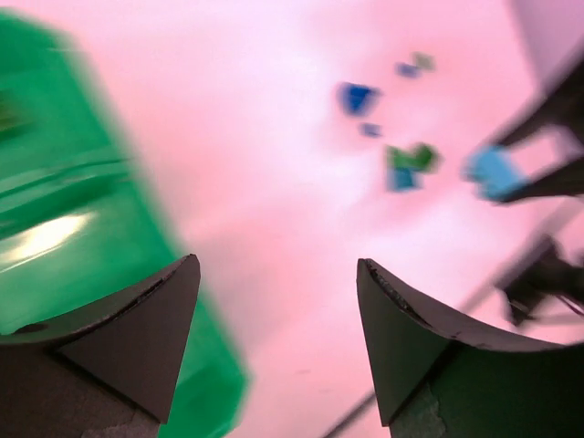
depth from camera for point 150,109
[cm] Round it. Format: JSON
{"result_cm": 36}
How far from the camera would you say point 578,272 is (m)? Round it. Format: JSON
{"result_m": 0.58}
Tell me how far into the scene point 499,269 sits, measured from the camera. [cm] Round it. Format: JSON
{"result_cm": 60}
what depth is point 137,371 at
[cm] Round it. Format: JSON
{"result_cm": 9}
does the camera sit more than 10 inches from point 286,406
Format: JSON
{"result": true}
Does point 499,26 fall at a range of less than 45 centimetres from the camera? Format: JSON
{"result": false}
